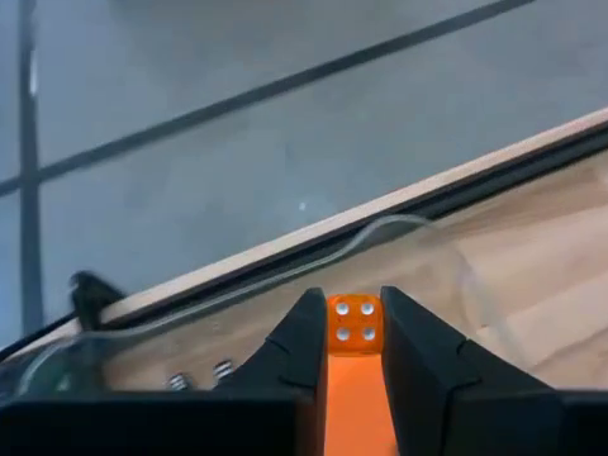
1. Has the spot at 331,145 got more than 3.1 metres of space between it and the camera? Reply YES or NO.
NO
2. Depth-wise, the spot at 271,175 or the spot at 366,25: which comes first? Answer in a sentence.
Between the spot at 271,175 and the spot at 366,25, the one that comes first in depth is the spot at 271,175.
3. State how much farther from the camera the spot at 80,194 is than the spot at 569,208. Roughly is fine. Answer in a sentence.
Behind the spot at 569,208, at a greater camera distance, sits the spot at 80,194, by 1.2 metres.
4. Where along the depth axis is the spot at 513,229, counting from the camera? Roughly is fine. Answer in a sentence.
From where the picture was taken, the spot at 513,229 is about 0.3 metres away.
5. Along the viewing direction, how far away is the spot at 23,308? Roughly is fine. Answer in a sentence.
The distance between the lens and the spot at 23,308 is 1.3 metres.
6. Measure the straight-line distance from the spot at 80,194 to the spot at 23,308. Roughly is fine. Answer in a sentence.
Going straight from the spot at 80,194 to the spot at 23,308 covers 0.4 metres.
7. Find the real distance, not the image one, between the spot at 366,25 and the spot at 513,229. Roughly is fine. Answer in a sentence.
The segment joining the spot at 366,25 and the spot at 513,229 has a length of 1.7 metres.
